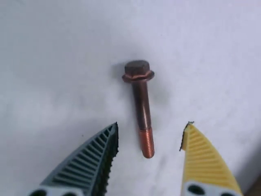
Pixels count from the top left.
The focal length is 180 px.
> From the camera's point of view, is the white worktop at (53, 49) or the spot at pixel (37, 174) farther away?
The spot at pixel (37, 174)
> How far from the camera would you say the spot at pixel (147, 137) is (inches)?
5.5 inches
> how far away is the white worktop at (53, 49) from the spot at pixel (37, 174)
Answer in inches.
3.9 inches
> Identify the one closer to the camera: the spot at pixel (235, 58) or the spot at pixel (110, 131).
The spot at pixel (110, 131)
